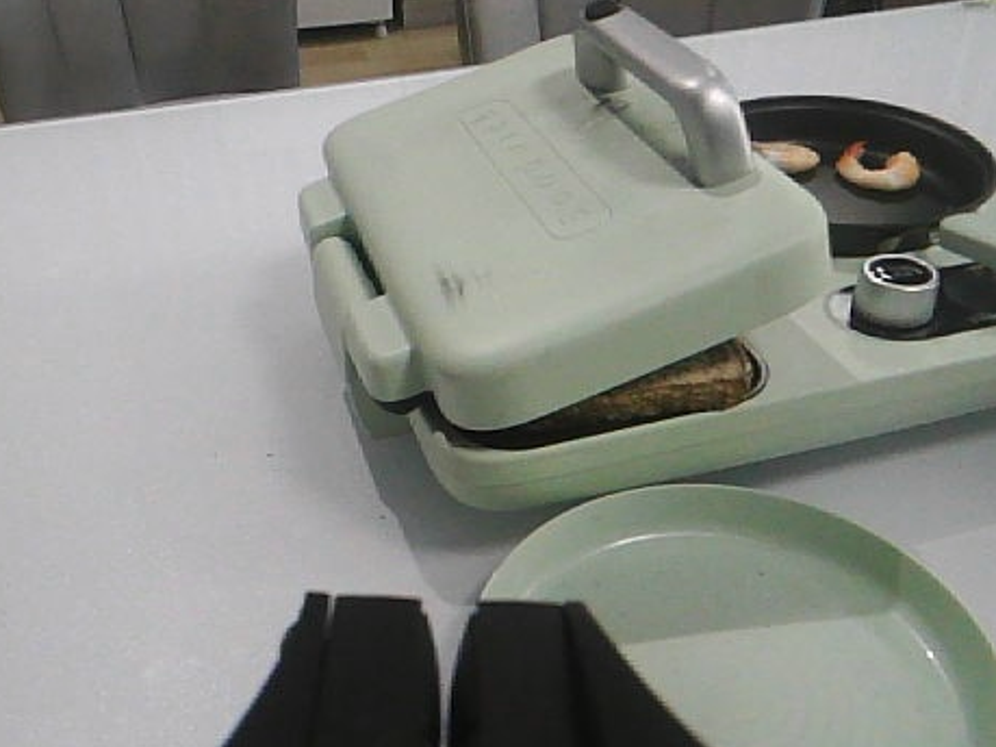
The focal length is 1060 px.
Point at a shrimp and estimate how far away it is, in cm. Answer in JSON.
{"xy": [899, 174], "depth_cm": 58.6}
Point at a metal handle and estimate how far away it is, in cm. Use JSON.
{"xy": [615, 40], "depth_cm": 47.0}
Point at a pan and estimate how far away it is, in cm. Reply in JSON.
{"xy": [871, 220], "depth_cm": 55.5}
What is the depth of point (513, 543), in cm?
45.4
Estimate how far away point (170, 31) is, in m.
1.66
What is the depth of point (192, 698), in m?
0.40
